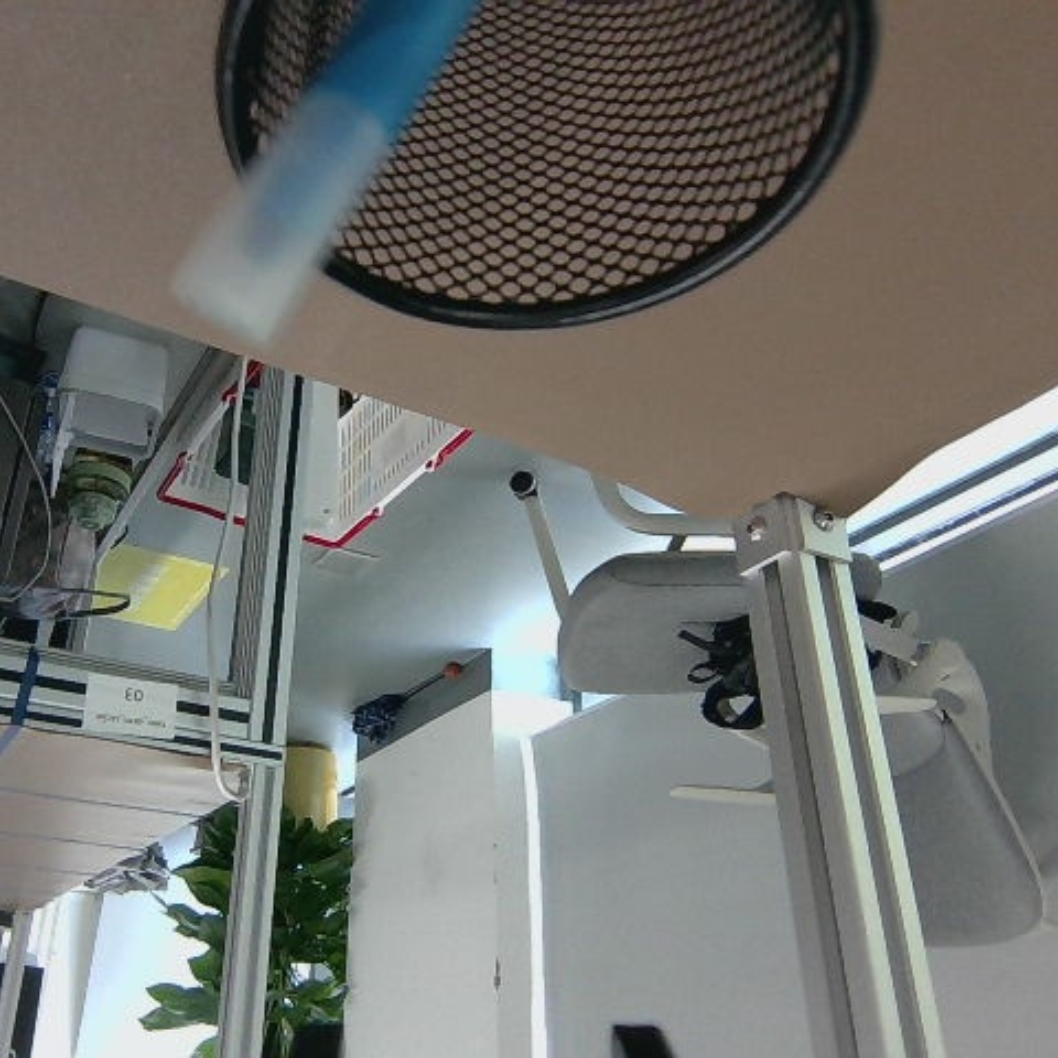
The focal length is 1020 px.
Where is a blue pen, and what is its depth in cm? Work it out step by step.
Location: (336, 115)
Opposite edges: (285, 121), (371, 179)
Apparent span = √((371 - 285)² + (179 - 121)²) = 104 px
Real span ≈ 1.9 cm
Distance = focal length · real span / apparent span = 1020 · 1.9 / 104 = 18.6 cm
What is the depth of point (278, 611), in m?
1.034
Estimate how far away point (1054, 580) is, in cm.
166.6
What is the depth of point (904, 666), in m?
1.456
